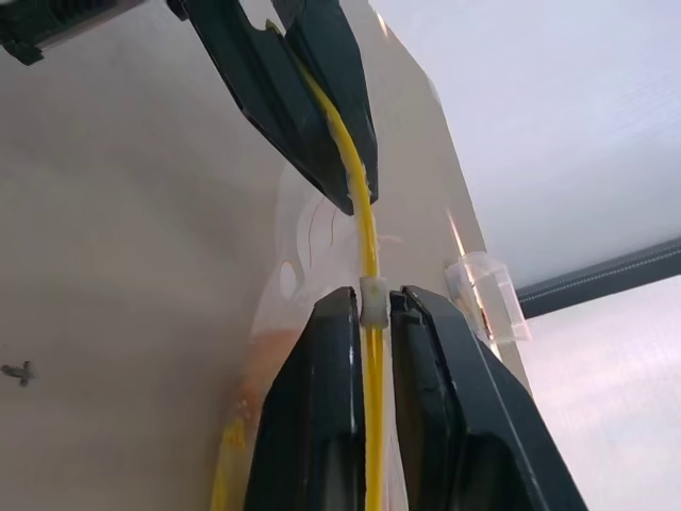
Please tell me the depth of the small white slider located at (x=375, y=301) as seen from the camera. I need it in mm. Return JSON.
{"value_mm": 95}
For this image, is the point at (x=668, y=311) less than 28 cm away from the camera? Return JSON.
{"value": false}
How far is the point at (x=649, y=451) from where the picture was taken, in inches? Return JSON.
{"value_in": 24.1}
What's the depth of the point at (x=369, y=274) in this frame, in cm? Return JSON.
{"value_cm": 10.2}
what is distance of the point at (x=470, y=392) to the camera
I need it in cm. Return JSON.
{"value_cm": 6.1}
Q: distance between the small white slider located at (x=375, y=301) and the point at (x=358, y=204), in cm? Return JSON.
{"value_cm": 2.3}
